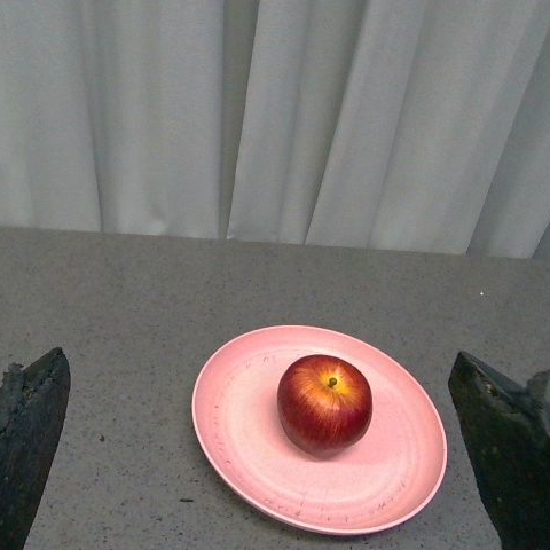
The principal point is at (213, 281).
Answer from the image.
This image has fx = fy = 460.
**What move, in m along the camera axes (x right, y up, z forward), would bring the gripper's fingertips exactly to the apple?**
(0.080, -0.073, 0.267)

